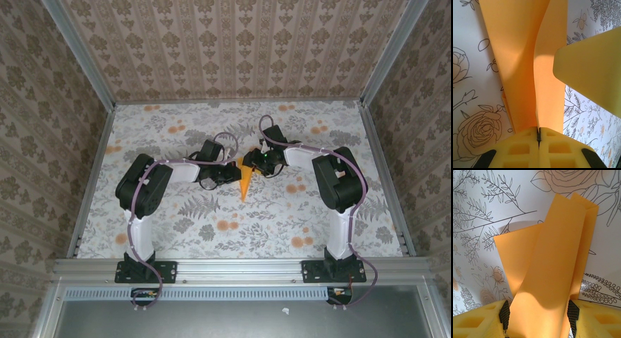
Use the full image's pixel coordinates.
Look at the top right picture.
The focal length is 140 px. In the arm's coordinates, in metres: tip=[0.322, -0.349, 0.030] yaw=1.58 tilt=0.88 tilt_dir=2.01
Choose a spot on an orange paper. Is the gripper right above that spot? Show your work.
Orange paper: pixel (521, 59)
Spot straight below the gripper: (527, 129)
Offset right in the image ≈ -0.006 m
Offset up in the image ≈ 0.051 m
Image right, in the arm's axes = (cos(yaw), sin(yaw)) = (cos(1.58), sin(1.58)) = (-0.009, 1.000)
Image up, in the arm's axes = (-sin(yaw), cos(yaw)) = (-1.000, -0.009)
Move = offset right * image right + offset up * image up = -0.006 * (-0.009, 1.000) + 0.051 * (-1.000, -0.009) = (-0.051, -0.006) m
New position = tip + move = (0.322, -0.349) + (-0.051, -0.006) = (0.271, -0.355) m
Length of the move = sqrt((-0.051)^2 + (-0.006)^2) = 0.051 m
Lined up (within 0.02 m)? 0.051 >= 0.02, so no
